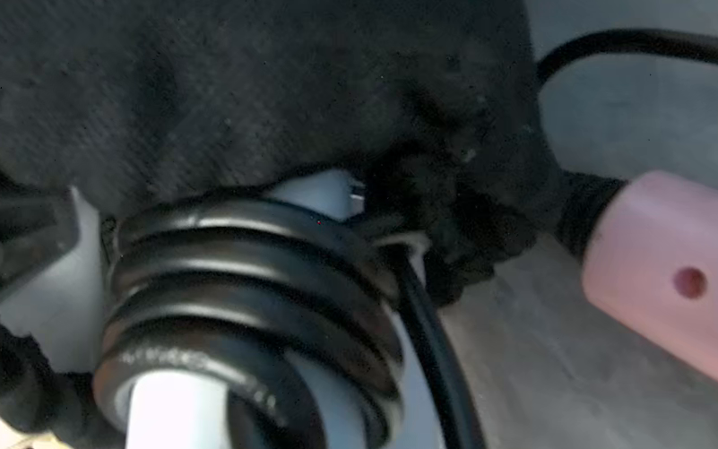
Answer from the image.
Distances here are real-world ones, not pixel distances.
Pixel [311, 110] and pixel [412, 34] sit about 2cm from each other.
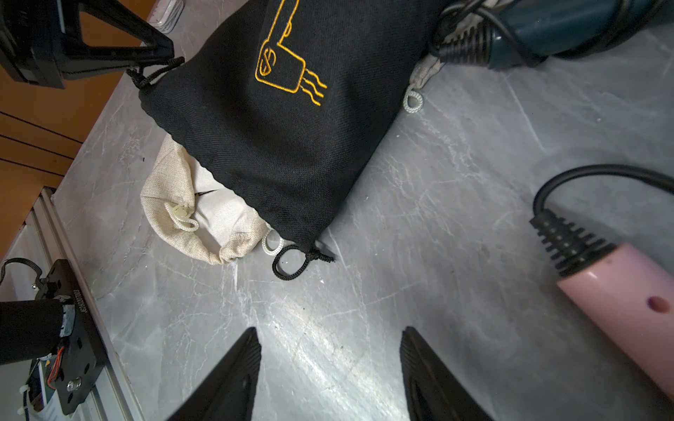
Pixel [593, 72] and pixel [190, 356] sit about 36cm from each other.
